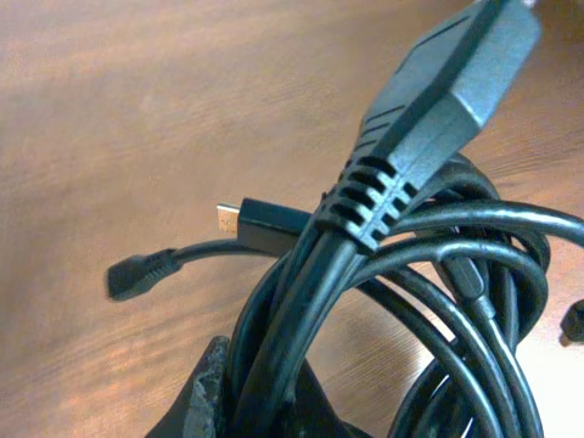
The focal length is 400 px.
Q: For this image, determine the depth of pixel (85, 398).
A: 0.26 m B: 0.52 m
A: A: 0.26 m
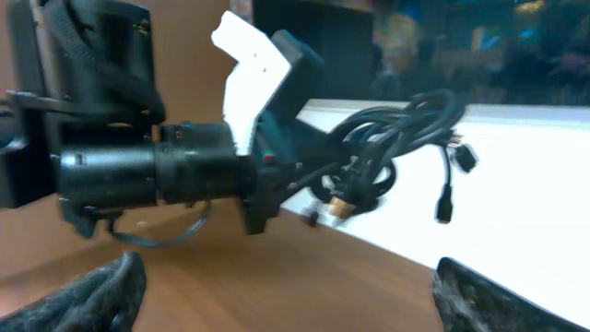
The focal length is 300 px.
Q: For this image, determine the depth of pixel (480, 90).
A: 0.67 m B: 0.32 m
A: A: 0.67 m
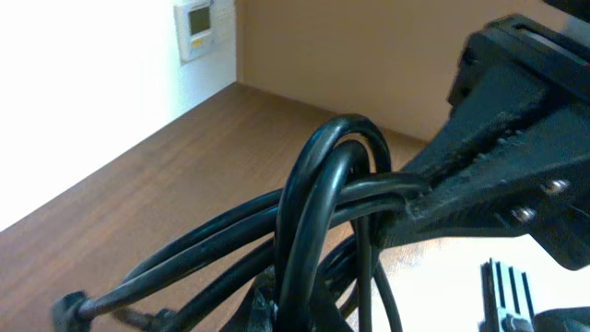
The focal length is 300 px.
Q: For this image, determine the depth of pixel (482, 266).
A: 0.17 m B: 0.52 m C: 0.30 m D: 0.10 m
A: B: 0.52 m
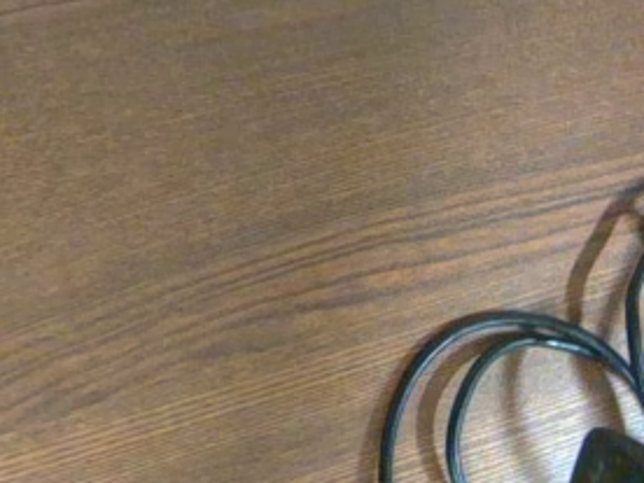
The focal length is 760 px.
Q: For this image, determine the depth of pixel (306, 54).
A: 0.22 m B: 0.36 m
A: B: 0.36 m
